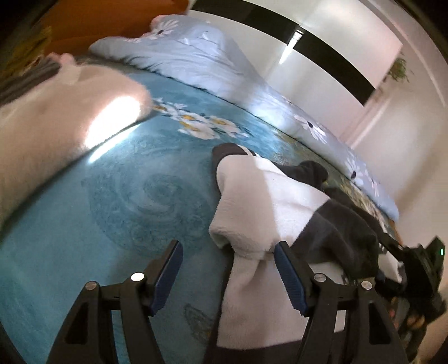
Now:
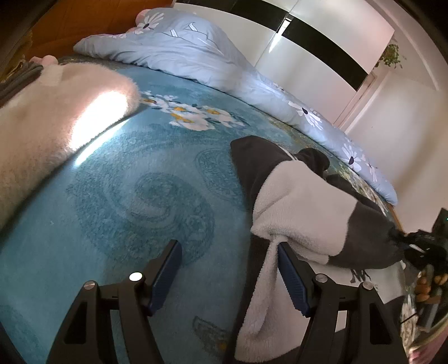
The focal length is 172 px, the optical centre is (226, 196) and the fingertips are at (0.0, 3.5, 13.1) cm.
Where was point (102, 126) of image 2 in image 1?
[115, 128]
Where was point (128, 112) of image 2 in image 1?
[140, 117]
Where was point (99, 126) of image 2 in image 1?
[113, 128]
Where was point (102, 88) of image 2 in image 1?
[116, 92]
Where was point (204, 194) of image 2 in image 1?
[205, 196]
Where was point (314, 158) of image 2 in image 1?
[313, 170]
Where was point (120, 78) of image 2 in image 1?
[133, 83]
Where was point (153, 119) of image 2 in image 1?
[163, 126]
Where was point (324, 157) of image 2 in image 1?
[322, 169]
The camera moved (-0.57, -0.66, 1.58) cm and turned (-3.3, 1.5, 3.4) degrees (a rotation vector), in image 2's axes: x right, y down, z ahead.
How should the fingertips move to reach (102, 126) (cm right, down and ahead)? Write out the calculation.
Same point in image 1: (115, 128)
Lens distortion: too large to triangulate
Depth by eye ≈ 15.0 cm
Right of the camera ≈ -14.6 cm
Down from the camera ≈ -8.3 cm
Offset = (right, down, depth) − fingertips = (-14.6, -8.3, 15.0) − (0.0, 3.5, 13.1) = (-14.6, -11.8, 1.9) cm
Between the fingers? no
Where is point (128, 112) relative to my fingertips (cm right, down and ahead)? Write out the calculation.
Same point in image 1: (140, 117)
Lens distortion: too large to triangulate
Depth by eye ≈ 19.0 cm
Right of the camera ≈ -13.8 cm
Down from the camera ≈ -11.8 cm
Offset = (right, down, depth) − fingertips = (-13.8, -11.8, 19.0) − (0.0, 3.5, 13.1) = (-13.8, -15.3, 5.9) cm
Between the fingers? no
